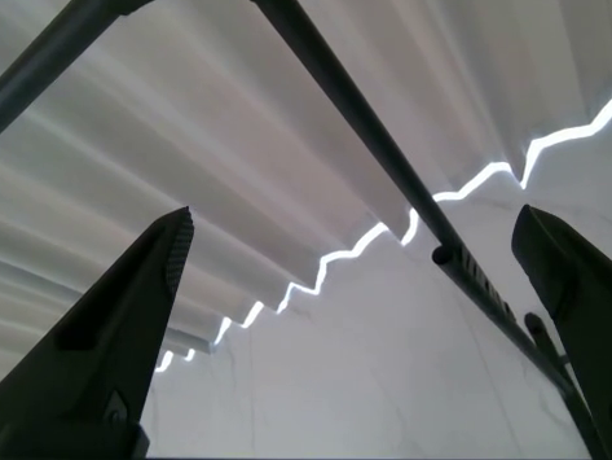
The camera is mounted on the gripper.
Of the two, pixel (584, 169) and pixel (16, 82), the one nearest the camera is pixel (16, 82).
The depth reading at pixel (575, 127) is 1.16 meters.
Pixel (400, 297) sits 1.28 meters from the camera.
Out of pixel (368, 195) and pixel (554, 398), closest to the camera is pixel (554, 398).
